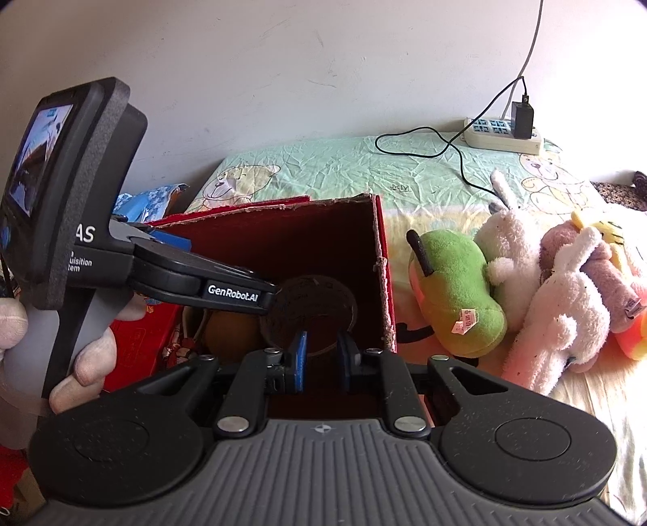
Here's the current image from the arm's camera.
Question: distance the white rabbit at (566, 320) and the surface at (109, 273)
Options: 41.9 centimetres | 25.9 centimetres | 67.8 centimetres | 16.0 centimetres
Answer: 25.9 centimetres

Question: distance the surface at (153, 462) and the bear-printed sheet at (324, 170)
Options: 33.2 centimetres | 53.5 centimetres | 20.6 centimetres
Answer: 53.5 centimetres

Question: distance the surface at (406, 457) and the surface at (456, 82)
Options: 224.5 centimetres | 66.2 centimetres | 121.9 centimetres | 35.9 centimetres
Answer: 66.2 centimetres

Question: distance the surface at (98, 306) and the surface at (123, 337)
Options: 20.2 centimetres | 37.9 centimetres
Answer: 20.2 centimetres

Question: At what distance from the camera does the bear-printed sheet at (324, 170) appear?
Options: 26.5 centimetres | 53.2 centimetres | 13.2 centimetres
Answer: 53.2 centimetres

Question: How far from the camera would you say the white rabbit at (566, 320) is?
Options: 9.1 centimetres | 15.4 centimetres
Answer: 15.4 centimetres

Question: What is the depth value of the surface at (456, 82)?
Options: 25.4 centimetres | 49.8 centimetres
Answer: 49.8 centimetres

